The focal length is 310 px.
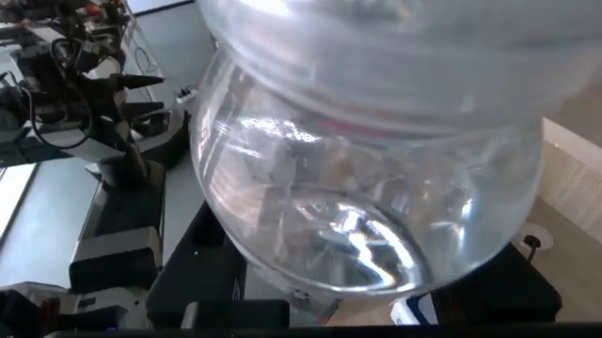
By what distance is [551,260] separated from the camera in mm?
458

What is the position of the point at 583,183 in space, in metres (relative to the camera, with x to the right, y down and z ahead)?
(0.434, 0.023, 0.472)

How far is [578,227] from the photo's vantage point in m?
0.493

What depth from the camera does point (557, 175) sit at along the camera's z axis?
0.511m

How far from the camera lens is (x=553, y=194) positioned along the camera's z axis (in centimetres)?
53.0

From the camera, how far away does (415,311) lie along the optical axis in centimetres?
39.4

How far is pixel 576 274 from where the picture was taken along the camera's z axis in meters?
0.437

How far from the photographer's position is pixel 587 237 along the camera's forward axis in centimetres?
47.7

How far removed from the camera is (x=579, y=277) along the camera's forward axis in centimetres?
43.4

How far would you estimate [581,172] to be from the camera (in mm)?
471
